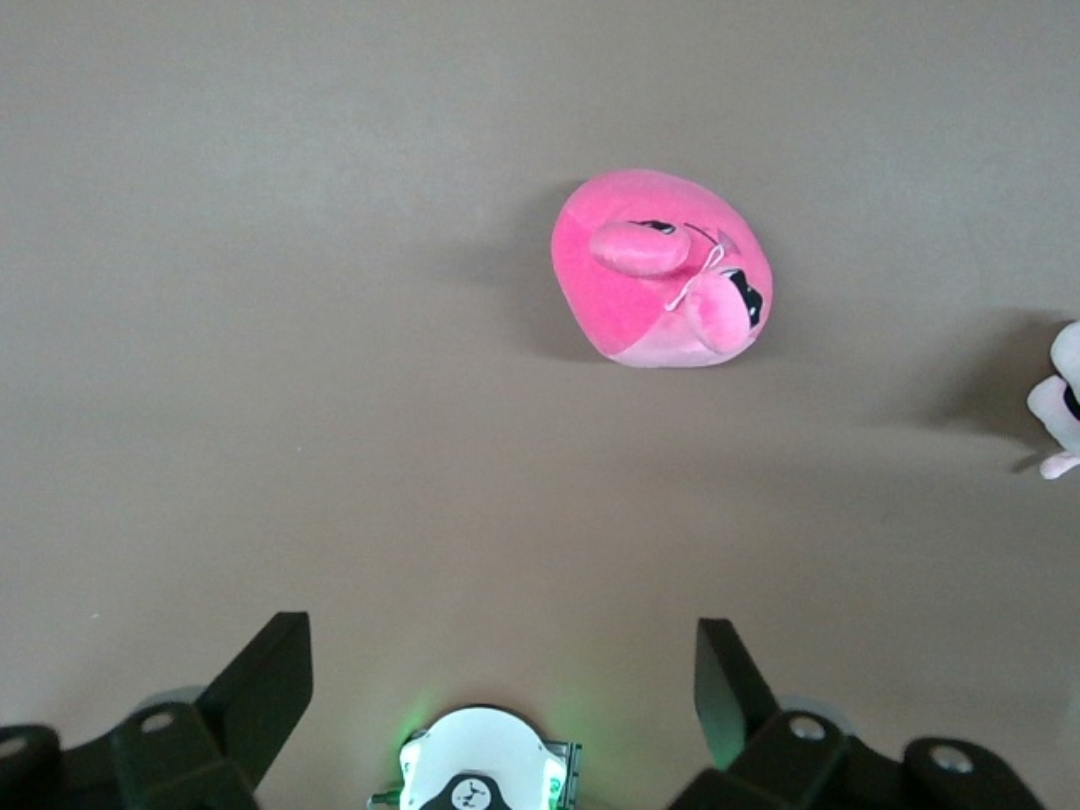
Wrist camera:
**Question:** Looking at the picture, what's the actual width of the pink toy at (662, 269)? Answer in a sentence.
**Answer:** The span of the pink toy at (662, 269) from edge to edge is 16.0cm.

